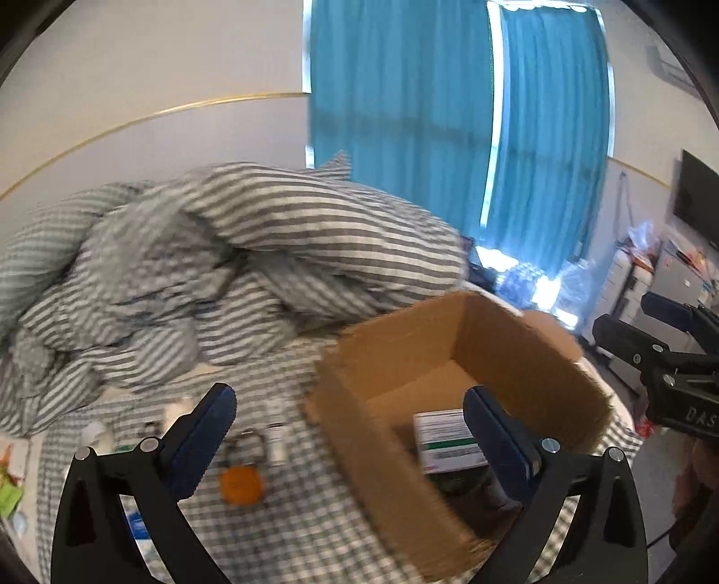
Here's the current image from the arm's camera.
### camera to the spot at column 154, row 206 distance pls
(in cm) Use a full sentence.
The distance between the lens and the spot at column 154, row 206 is 30.8 cm.

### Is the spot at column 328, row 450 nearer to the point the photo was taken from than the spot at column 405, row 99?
yes

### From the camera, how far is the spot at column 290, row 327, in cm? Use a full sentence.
As far as I can tell, the spot at column 290, row 327 is 50.5 cm from the camera.

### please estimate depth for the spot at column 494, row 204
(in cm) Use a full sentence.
In this image, the depth of the spot at column 494, row 204 is roughly 203.4 cm.

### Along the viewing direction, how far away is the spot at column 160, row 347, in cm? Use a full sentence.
Looking through the camera, the spot at column 160, row 347 is about 41.8 cm away.

